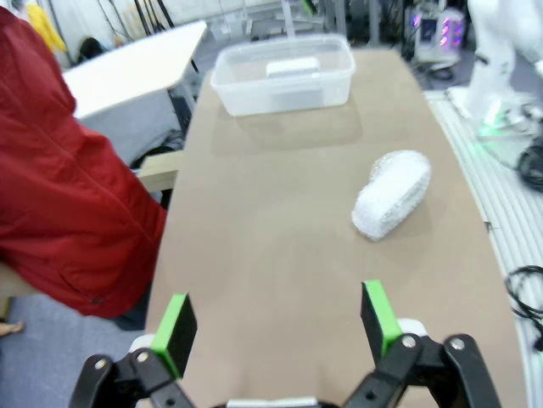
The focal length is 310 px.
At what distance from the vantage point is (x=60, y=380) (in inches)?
48.64

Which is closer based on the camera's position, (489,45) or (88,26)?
(489,45)

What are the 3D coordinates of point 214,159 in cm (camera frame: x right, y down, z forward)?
(-12.8, -10.8, 65.9)

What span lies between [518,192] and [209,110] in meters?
0.850

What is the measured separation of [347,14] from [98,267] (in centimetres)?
272.9

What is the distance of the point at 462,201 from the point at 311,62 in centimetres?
47.3

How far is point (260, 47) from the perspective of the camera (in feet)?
2.432

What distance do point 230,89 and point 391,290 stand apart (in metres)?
0.513

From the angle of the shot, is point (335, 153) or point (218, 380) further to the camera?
point (335, 153)

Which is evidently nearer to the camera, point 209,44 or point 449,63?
point 449,63

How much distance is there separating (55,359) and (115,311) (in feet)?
4.127

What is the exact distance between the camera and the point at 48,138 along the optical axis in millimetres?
435

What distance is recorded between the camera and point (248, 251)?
51.6 centimetres

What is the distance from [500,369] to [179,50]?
4.417 feet

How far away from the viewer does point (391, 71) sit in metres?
0.756

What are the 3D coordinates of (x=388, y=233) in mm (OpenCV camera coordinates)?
(191, 41, 490)

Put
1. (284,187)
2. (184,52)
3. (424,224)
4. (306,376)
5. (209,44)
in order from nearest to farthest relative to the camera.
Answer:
(306,376), (424,224), (284,187), (184,52), (209,44)

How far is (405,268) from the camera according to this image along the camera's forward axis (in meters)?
0.450

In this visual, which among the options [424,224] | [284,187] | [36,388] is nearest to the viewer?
[424,224]

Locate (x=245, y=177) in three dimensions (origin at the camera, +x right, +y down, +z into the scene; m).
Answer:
(-0.055, -0.063, 0.613)

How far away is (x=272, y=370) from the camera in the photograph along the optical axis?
1.304 ft

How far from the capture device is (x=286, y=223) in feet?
1.757

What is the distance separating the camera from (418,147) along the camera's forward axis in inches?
23.11
